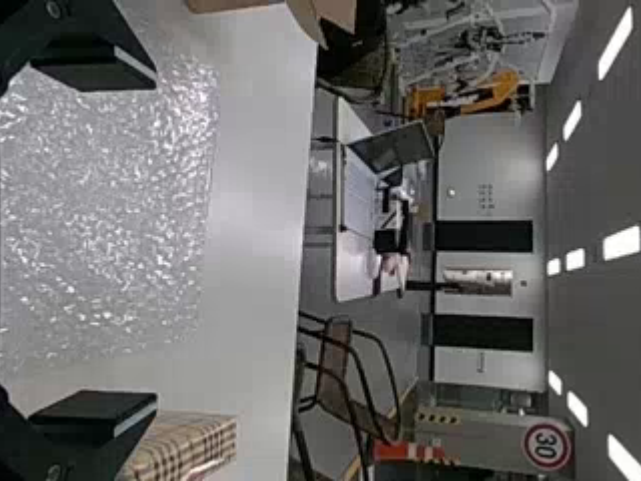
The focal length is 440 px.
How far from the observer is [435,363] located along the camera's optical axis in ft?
30.490

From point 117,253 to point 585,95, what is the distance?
7448 millimetres

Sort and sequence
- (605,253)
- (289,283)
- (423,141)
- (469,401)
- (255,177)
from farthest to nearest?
(469,401) → (605,253) → (423,141) → (289,283) → (255,177)

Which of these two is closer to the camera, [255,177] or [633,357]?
[255,177]

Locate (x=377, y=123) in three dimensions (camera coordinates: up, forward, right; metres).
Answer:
(1.271, 4.671, 0.627)

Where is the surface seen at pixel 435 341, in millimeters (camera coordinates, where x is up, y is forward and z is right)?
(-2229, 9373, 2545)

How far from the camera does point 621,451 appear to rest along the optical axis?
14.317 feet

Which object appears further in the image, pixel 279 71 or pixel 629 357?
pixel 629 357

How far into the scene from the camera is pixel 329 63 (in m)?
1.479

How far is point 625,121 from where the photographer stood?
449.7cm

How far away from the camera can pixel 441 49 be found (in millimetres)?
4725

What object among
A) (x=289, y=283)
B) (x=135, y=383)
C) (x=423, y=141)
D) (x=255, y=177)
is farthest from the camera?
(x=423, y=141)

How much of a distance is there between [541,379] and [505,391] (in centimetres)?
79.1

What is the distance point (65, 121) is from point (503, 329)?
981.9 centimetres

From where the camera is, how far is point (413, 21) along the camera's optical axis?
4.696 m

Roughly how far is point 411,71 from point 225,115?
17.182ft

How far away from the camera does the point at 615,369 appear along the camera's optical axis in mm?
4675

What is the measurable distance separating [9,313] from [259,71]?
1.351 feet

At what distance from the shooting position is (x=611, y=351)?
4.847 metres

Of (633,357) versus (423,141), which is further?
(633,357)

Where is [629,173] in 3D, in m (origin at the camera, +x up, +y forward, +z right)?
(0.731, 4.388, 3.363)

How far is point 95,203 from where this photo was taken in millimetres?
311

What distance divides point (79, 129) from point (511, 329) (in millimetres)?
9825
